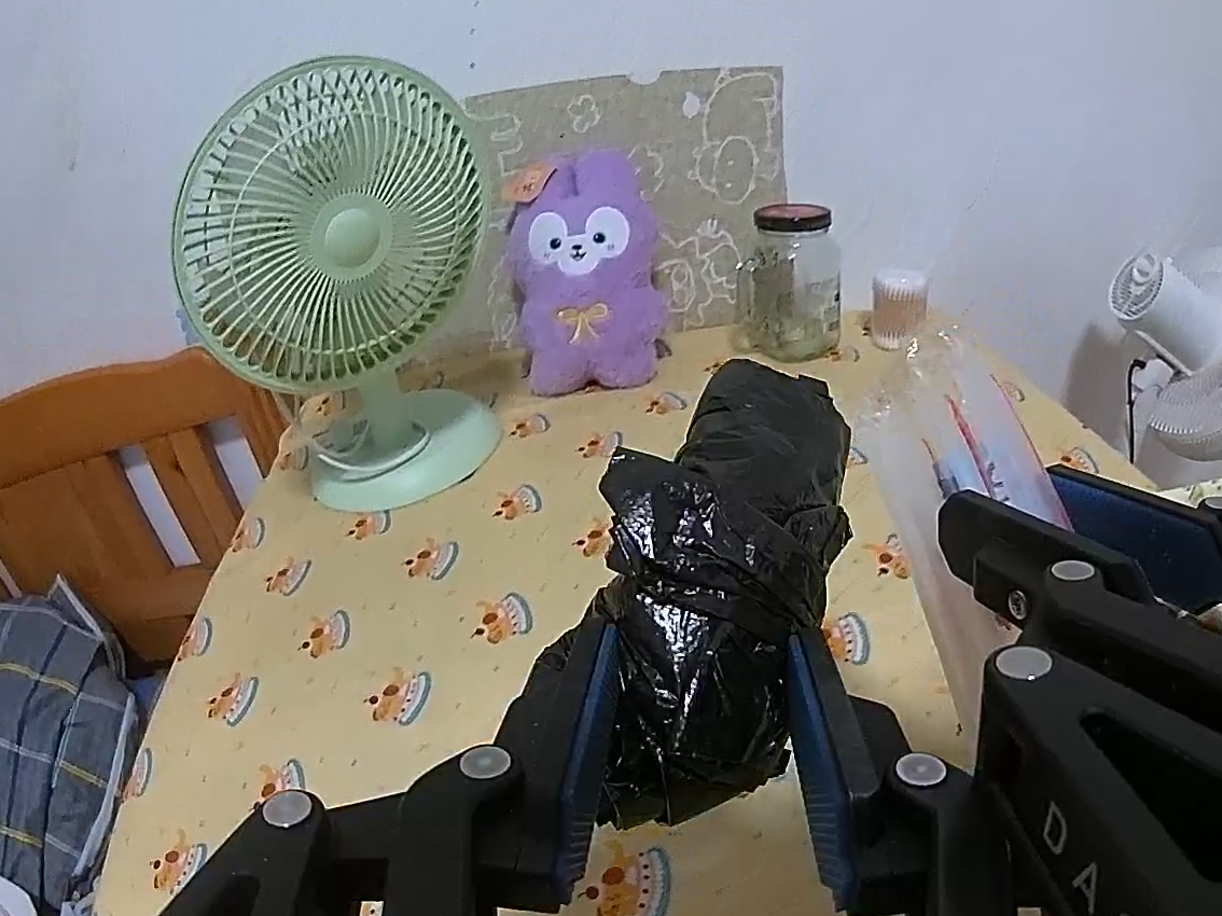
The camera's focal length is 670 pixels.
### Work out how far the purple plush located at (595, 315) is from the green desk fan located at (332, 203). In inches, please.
approximately 10.7 inches

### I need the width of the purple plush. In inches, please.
approximately 4.8 inches

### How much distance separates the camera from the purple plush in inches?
approximately 22.1 inches

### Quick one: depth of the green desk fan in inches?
approximately 12.5 inches

